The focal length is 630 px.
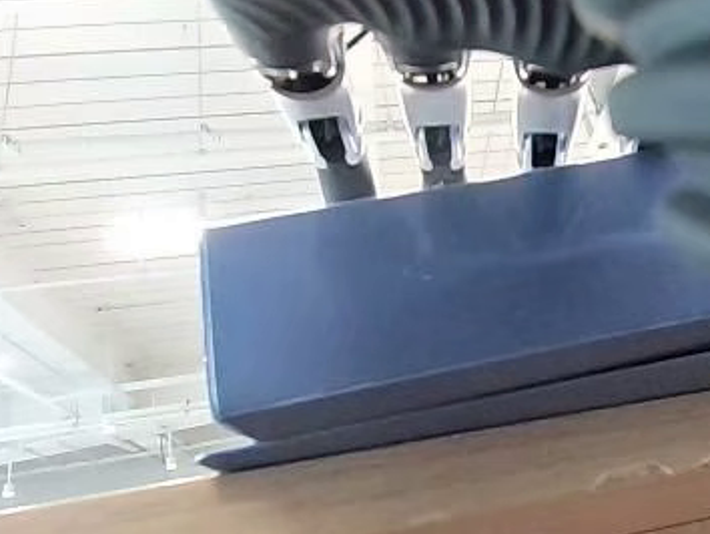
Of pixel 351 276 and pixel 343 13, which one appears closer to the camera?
pixel 343 13

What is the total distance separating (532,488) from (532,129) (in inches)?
3.82

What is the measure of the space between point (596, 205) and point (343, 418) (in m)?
0.083

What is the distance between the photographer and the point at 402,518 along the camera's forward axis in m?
0.163

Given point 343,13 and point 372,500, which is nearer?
point 343,13

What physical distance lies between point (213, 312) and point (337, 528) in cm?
6.6

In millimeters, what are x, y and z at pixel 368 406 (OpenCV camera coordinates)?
(3, 34, 150)

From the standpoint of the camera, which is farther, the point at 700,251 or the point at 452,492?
the point at 452,492

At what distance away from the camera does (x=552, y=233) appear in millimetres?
156

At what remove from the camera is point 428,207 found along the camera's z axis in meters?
0.163

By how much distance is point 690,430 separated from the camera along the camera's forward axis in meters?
0.161

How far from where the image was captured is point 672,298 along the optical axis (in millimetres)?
140

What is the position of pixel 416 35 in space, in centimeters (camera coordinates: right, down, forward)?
(1.1, -3.9, 11.5)

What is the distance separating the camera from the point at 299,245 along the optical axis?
6.45 inches

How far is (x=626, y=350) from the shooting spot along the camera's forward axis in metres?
0.139

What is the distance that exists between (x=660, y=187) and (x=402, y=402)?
0.085 m

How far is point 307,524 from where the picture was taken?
0.168m

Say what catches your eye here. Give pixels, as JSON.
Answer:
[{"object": "folder", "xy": [452, 302]}]
